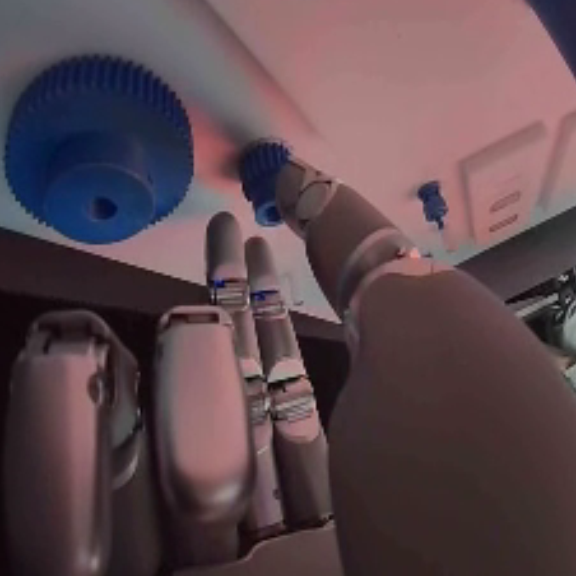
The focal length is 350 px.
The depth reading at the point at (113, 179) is 0.09 m.
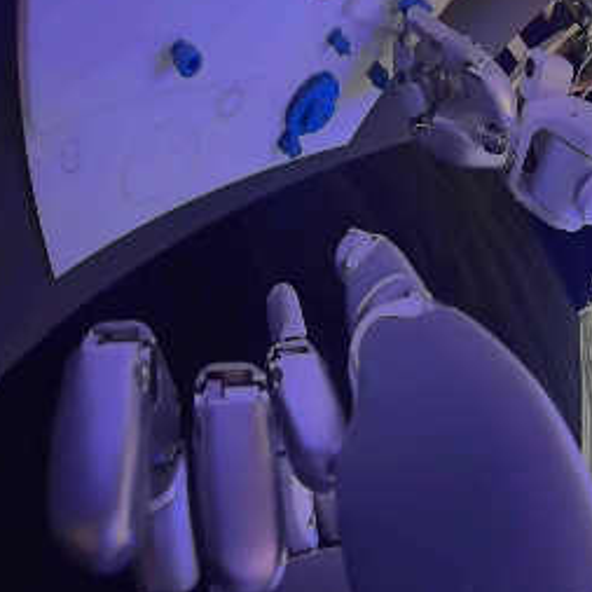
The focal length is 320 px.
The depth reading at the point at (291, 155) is 0.32 m.
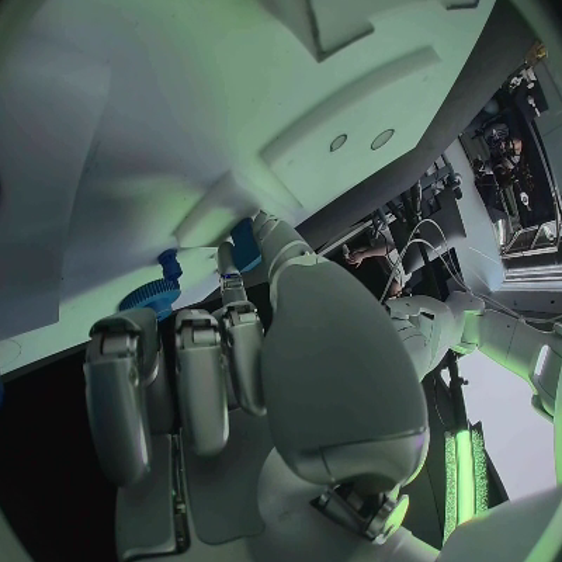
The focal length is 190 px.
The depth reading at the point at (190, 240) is 0.11 m.
